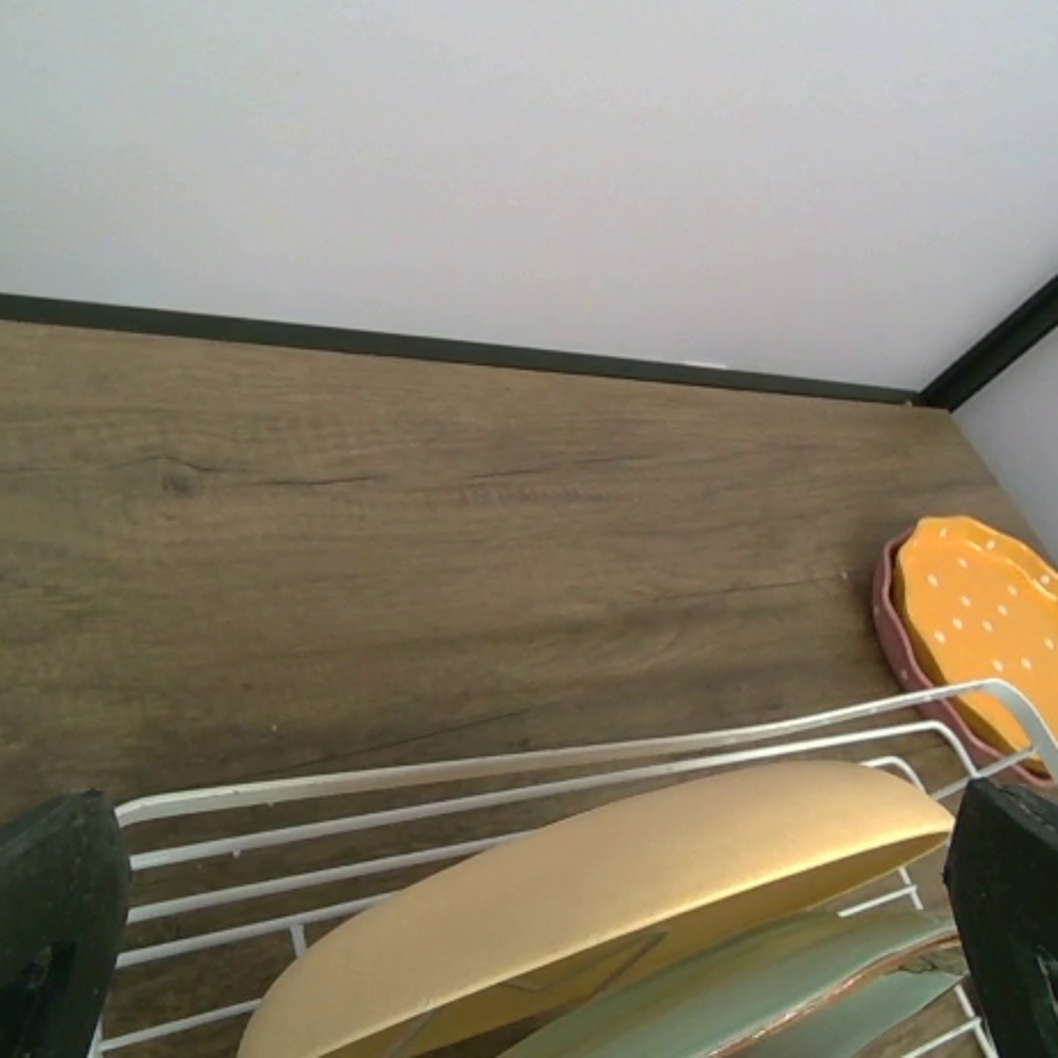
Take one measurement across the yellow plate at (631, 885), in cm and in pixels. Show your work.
Physical span ≈ 3.2 cm
Edge pixels: (550, 825), (615, 983)
Apparent span = √((615 - 550)² + (983 - 825)²) = 171 px
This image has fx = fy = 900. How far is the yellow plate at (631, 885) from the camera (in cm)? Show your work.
Distance = focal length · physical span / apparent span = 900 · 3.2 / 171 = 16.8 cm
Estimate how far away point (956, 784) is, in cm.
53.3
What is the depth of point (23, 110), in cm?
37.0
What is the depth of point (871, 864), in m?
0.19
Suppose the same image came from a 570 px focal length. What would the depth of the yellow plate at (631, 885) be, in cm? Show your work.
Distance = focal length · physical span / apparent span = 570 · 3.2 / 171 = 10.7 cm
